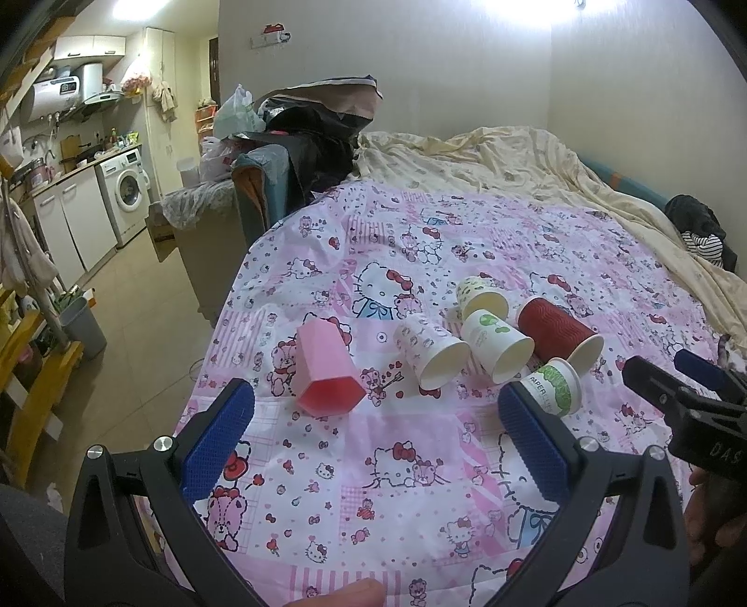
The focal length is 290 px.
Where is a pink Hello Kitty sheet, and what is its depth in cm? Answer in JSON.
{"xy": [397, 467], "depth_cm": 24.2}
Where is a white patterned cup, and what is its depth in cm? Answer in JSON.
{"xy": [430, 354], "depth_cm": 28.5}
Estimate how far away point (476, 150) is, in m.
1.304
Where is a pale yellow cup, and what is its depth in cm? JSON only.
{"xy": [481, 296], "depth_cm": 36.7}
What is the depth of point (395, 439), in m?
0.268
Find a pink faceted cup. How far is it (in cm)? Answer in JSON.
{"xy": [326, 368], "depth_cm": 25.8}
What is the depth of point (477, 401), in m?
0.306
